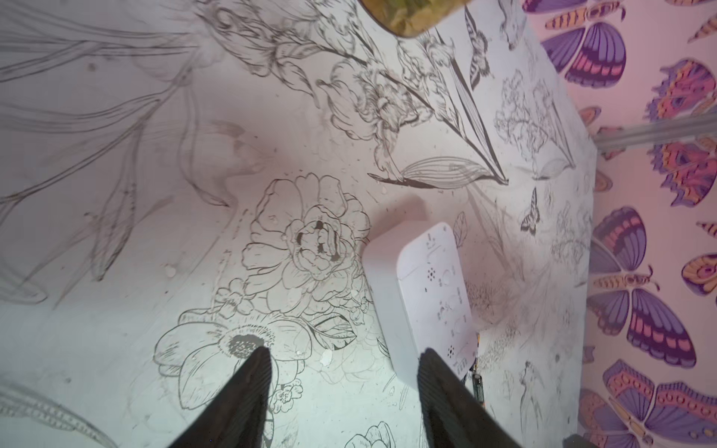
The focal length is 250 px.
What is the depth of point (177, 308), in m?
0.147
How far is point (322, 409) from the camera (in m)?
0.200
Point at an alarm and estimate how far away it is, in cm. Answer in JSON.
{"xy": [426, 295], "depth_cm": 20.0}
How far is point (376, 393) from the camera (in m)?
0.231
